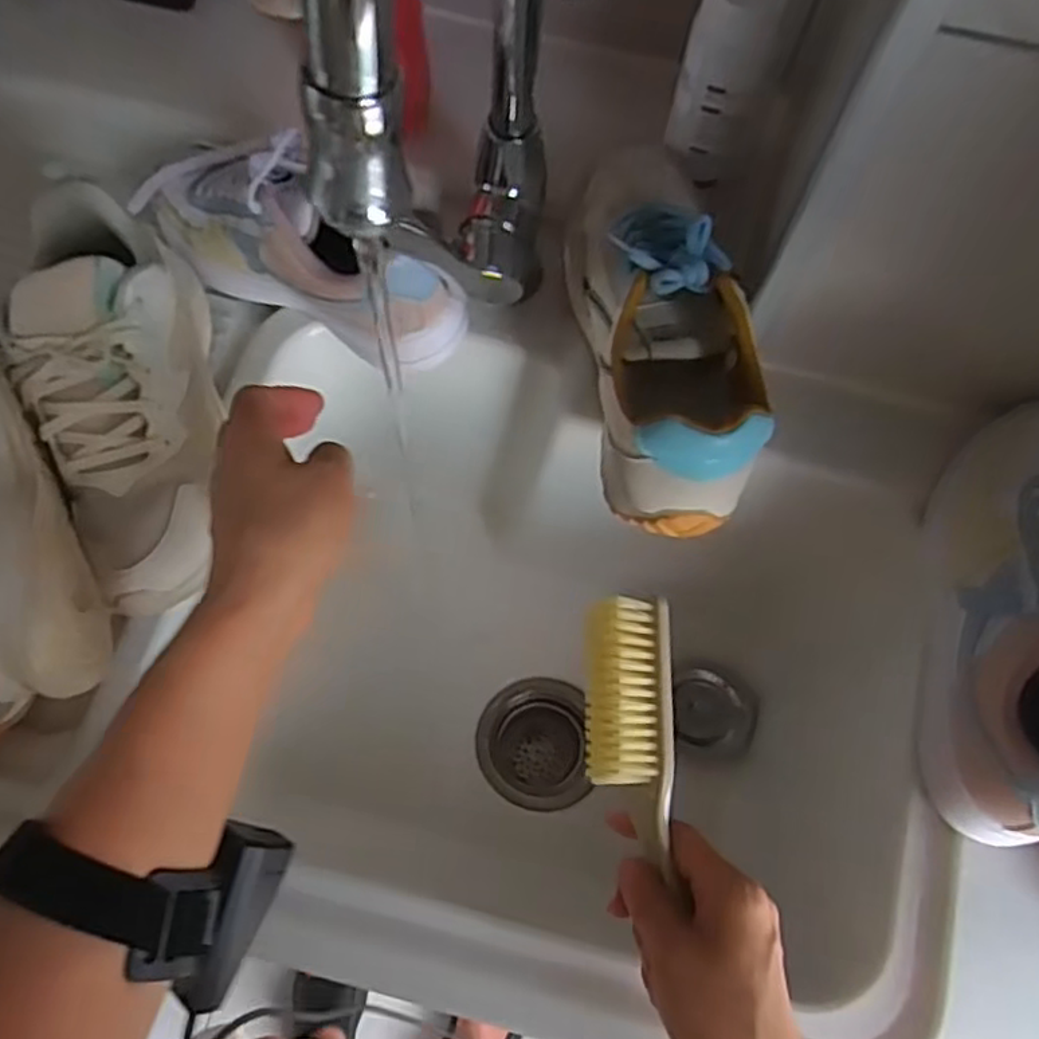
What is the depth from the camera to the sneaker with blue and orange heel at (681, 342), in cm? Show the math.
Edges: (634, 147), (703, 535)
True size parallel to the image plane: about 22.0 cm
Size in pixels = sqrt((703 - 634)^2 + (535 - 147)^2) = 394 px
Focal length: about 810 px
Distance from the camera = focal length * true size / size in pixels = 810 * 22.0 / 394 = 45.2 cm
